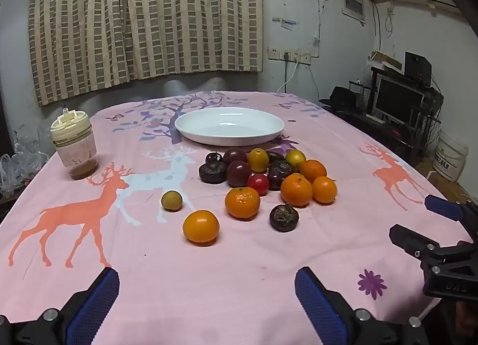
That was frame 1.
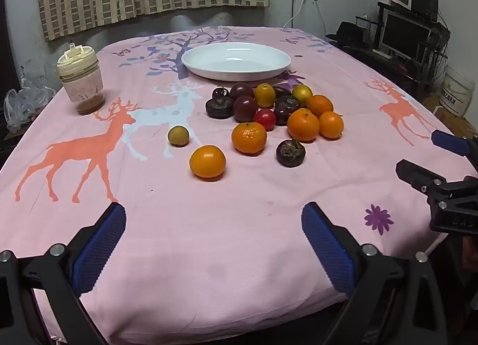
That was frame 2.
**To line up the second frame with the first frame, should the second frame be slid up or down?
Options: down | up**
down

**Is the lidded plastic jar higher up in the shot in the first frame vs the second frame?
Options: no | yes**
no

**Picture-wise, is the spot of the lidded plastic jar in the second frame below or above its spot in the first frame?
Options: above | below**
above

